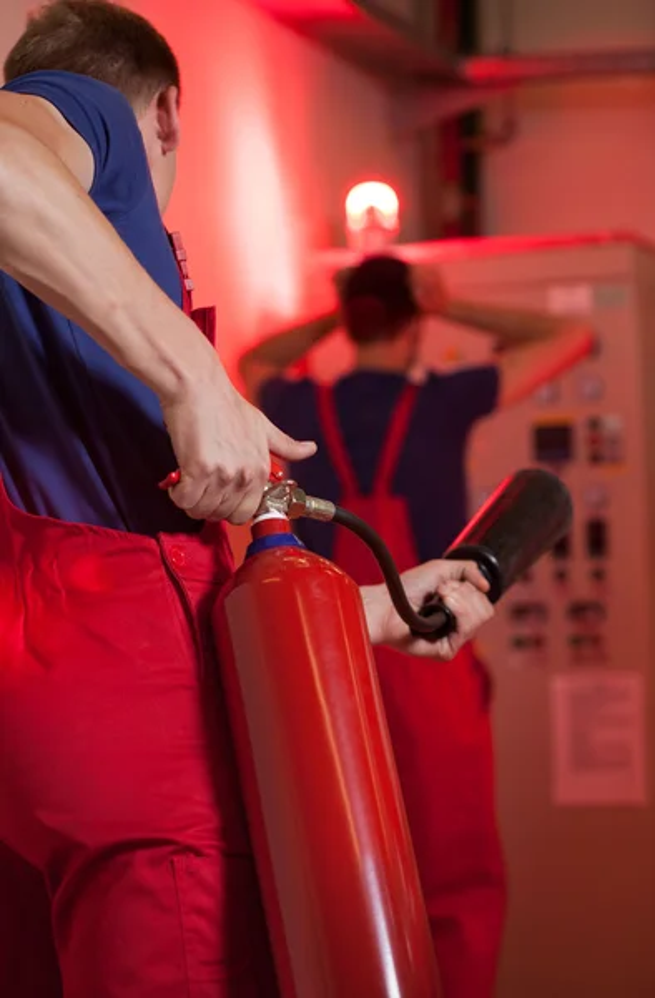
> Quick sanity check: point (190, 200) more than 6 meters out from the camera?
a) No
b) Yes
a
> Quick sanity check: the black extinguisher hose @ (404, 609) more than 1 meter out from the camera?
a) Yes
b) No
a
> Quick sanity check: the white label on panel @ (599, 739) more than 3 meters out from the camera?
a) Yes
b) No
a
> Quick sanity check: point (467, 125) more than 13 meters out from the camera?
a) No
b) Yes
a
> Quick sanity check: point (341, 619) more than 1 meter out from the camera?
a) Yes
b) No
a
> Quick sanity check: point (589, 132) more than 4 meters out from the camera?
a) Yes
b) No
a
